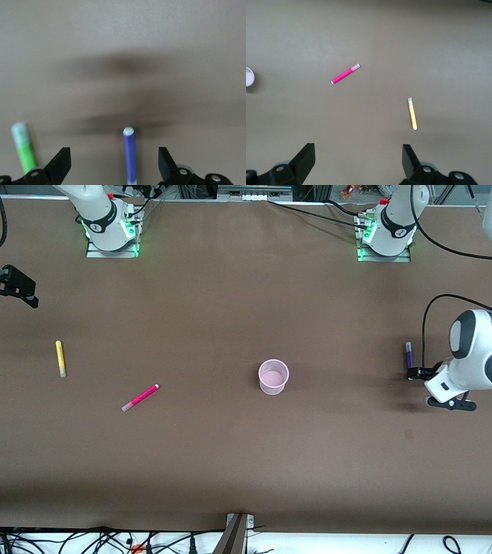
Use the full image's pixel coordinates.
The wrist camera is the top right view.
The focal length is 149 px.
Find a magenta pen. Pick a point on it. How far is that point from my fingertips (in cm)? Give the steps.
Where the fingertips would meet: at (360, 147), depth ~ 16.4 cm
Magenta pen: at (345, 74), depth ~ 60.0 cm
Forward = object depth - fingertip depth = 60.0 - 16.4 = 43.6 cm
Right of the fingertips ~ -8.8 cm
Down from the fingertips ~ -13.4 cm
Straight-line distance = sqrt(forward**2 + right**2 + down**2) = sqrt(43.6**2 + (-8.8)**2 + (-13.4)**2) = 46.5 cm
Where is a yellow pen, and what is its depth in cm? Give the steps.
Pixel: (412, 114)
Edge pixels: (409, 98), (415, 129)
Span in the image = sqrt((415 - 409)**2 + (129 - 98)**2) = 32 px
Actual span ~ 13.3 cm
Depth = focal length * actual span / span in the image = 149 * 13.3 / 32 = 61.9 cm
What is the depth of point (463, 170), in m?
0.624
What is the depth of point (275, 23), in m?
0.598
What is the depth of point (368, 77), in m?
0.603
